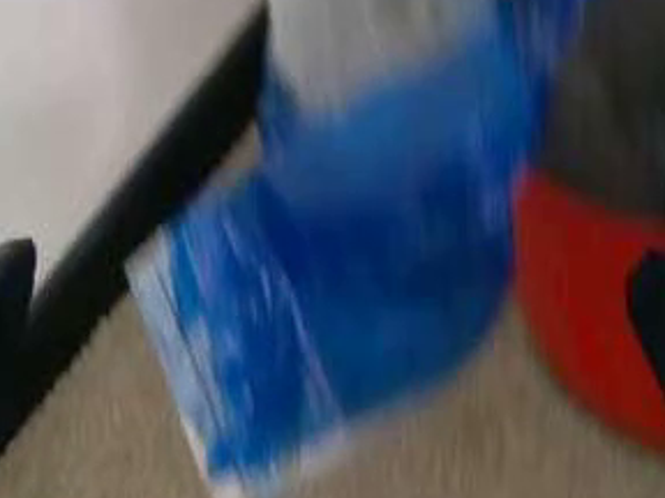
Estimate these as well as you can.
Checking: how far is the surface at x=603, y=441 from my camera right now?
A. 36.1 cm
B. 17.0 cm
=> A
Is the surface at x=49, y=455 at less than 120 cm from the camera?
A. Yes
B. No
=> A
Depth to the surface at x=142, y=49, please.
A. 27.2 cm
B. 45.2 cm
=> B
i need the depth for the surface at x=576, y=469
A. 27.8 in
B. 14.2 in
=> B
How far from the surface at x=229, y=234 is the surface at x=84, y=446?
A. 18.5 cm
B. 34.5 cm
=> B
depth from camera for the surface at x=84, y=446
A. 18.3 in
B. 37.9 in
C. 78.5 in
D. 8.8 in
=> A
